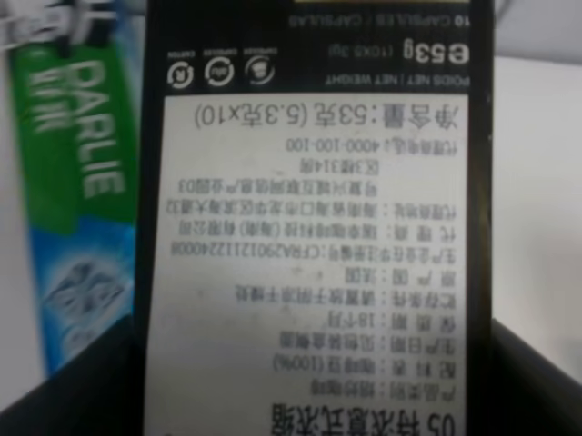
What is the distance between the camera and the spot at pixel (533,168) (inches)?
Somewhere near 11.7 inches.
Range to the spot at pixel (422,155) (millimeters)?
That's 102 millimeters.
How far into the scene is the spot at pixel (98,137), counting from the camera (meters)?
The camera is 0.251 meters from the spot at pixel (98,137).
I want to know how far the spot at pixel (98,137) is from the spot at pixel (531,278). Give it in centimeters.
Roughly 22.3 centimeters in a straight line.
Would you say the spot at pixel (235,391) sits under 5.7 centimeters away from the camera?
No.
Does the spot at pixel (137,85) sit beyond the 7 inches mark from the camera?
Yes.
